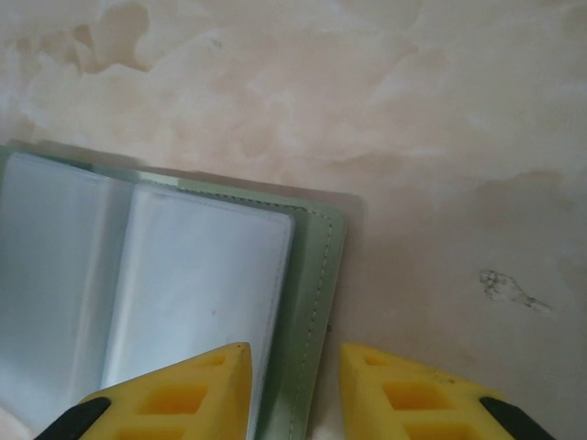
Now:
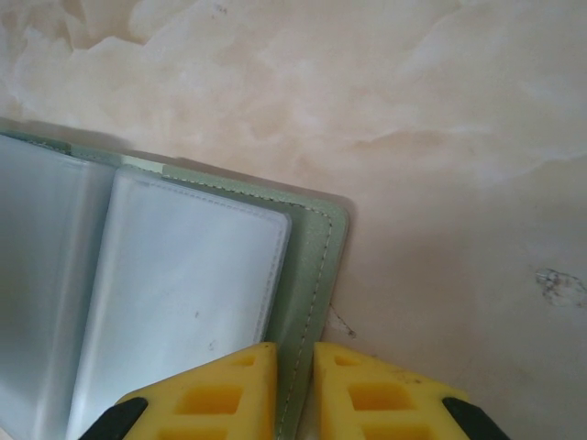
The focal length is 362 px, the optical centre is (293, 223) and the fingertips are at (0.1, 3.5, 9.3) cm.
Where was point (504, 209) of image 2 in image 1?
[454, 220]
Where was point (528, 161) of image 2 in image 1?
[472, 180]
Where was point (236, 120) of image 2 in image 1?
[228, 140]
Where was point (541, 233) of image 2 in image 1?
[483, 240]
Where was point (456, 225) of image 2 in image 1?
[415, 232]
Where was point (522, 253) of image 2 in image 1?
[469, 257]
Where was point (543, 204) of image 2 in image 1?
[484, 216]
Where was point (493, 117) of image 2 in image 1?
[444, 143]
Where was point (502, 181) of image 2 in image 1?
[451, 196]
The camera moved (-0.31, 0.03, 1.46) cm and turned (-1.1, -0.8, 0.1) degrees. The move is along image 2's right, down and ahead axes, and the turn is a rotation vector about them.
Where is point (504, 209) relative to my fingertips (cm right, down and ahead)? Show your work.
Match in image 1: (454, 220)
Lens distortion: small
Corrected for the turn = (454, 220) rotated by (1.1, 0.8, -0.1) degrees = (460, 213)
Disparity in x = 460 - 504 = -44 px
Pixels from centre = 460 - 293 = 167 px
Depth = (focal length * move right - pixels from centre * move ahead) / disparity = (362 * (-0.31) - 167 * 1.46) / (-44) = (-112.22 - 243.82) / (-44) = -356.04 / (-44) = 8.1 cm
Right of the camera = (x - centre x) * depth / focal length = (504 - 293) * 8.1 / 362 = 4.7 cm
Down from the camera = (y - centre y) * depth / focal length = (209 - 223) * 8.1 / 362 = -0.3 cm
From the fingertips = (right, down, depth) - fingertips = (4.7, -0.3, 8.1) - (0.1, 3.5, 9.3) = (4.6, -3.8, -1.2) cm
Between the fingers? no
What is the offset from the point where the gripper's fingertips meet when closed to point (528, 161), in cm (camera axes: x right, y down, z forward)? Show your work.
Match in image 1: (472, 180)
Lens distortion: small
Corrected for the turn = (472, 180) rotated by (1.1, 0.8, -0.1) degrees = (479, 172)
Disparity in x = 479 - 528 = -49 px
Pixels from centre = 479 - 293 = 186 px
Depth = (focal length * move right - pixels from centre * move ahead) / disparity = (362 * (-0.31) - 186 * 1.46) / (-49) = (-112.22 - 271.56) / (-49) = -383.78 / (-49) = 7.8 cm
Right of the camera = (x - centre x) * depth / focal length = (528 - 293) * 7.8 / 362 = 5.1 cm
Down from the camera = (y - centre y) * depth / focal length = (161 - 223) * 7.8 / 362 = -1.3 cm
From the fingertips = (right, down, depth) - fingertips = (5.1, -1.3, 7.8) - (0.1, 3.5, 9.3) = (5.0, -4.8, -1.5) cm
Between the fingers? no
